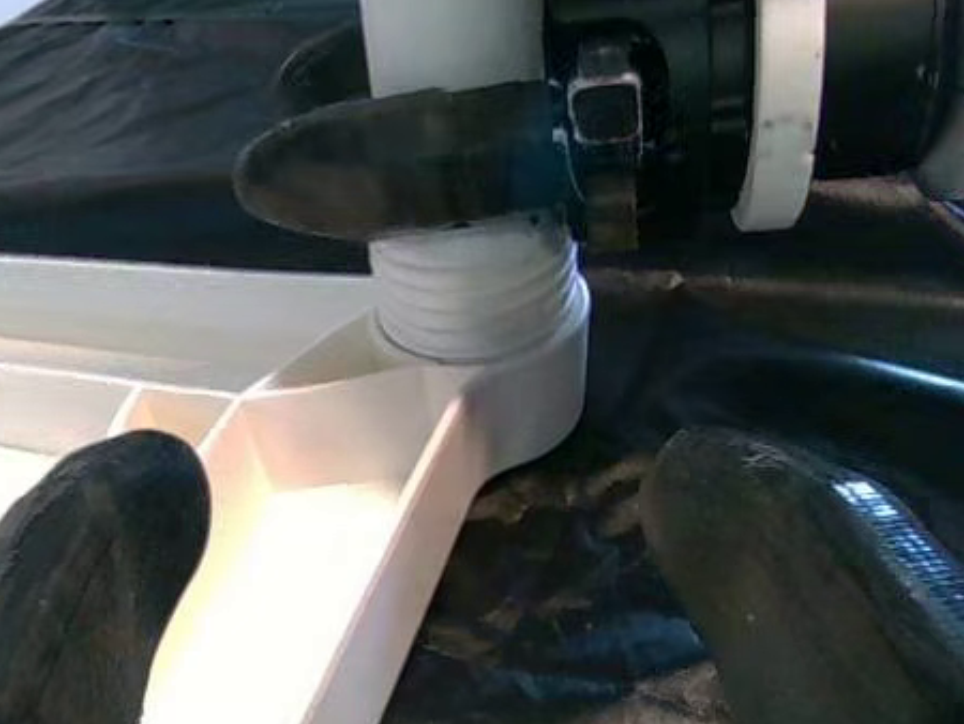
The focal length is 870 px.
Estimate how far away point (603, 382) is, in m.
0.232
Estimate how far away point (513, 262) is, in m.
0.179
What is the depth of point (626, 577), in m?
0.184
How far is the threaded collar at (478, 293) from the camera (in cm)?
20.1
